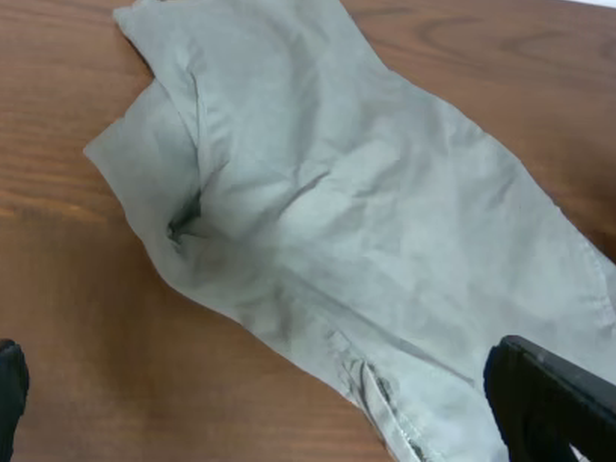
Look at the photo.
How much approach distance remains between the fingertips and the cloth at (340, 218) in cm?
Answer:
25.8 cm.
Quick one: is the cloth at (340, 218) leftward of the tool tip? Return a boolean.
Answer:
False
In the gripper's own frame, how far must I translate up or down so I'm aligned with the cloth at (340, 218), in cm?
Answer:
Down by 11.2 cm.
